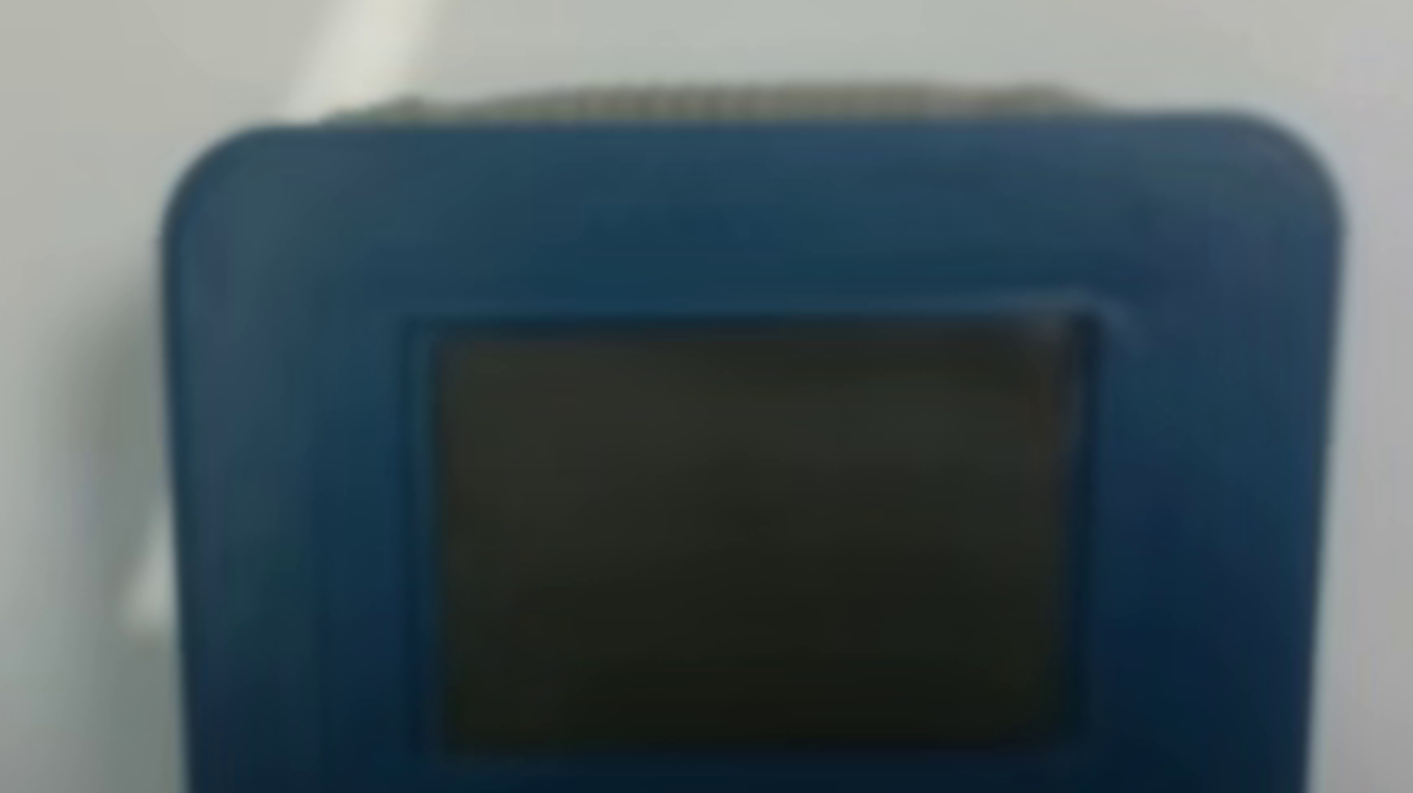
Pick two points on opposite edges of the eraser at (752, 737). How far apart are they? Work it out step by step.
True size ~ 5.0 cm
Edge pixels: (190, 737), (1307, 737)
Size in the image = 1307 - 190 = 1117 px
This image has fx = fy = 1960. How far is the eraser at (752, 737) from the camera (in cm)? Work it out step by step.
Distance = focal length * true size / size in the image = 1960 * 5.0 / 1117 = 8.8 cm
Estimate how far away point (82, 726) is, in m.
0.139
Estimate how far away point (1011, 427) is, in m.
0.086
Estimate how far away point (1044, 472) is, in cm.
8.7
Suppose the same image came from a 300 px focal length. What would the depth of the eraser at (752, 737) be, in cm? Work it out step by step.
Distance = focal length * true size / size in the image = 300 * 5.0 / 1117 = 1.3 cm
